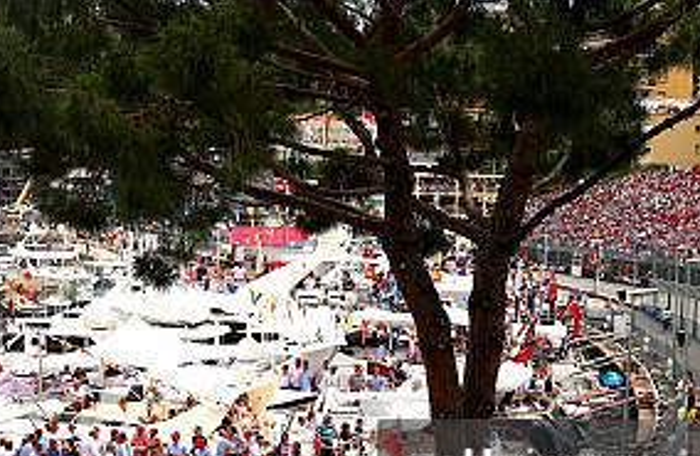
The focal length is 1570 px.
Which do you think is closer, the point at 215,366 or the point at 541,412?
the point at 541,412

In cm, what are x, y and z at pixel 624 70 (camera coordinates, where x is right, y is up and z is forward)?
(224, 128, 1319)

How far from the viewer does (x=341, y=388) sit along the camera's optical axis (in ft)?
126

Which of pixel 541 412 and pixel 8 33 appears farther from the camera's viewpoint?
pixel 541 412

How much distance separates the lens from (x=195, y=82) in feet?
38.5

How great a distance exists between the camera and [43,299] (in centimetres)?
7448

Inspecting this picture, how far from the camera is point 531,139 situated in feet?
44.5

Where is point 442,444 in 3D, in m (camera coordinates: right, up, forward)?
(0.77, -1.82, 13.17)

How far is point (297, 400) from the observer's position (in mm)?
35886

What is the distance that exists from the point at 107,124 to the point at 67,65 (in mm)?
1498

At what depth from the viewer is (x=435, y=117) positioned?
50.0 feet

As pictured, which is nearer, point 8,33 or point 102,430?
point 8,33

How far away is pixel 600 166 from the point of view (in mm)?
13829

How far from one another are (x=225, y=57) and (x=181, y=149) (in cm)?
138

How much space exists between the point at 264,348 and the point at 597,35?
3011 cm

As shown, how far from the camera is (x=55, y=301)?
71732 mm

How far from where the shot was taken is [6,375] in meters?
34.9

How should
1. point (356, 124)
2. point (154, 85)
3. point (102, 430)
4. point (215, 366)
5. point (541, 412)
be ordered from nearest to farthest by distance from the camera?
point (154, 85) < point (356, 124) < point (102, 430) < point (541, 412) < point (215, 366)

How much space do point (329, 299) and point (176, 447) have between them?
33.1 m

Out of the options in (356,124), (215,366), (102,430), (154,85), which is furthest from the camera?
(215,366)

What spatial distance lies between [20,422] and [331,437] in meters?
5.61

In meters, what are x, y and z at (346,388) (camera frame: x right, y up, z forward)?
(-0.09, -3.94, 38.63)

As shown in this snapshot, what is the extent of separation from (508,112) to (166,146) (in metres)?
2.77
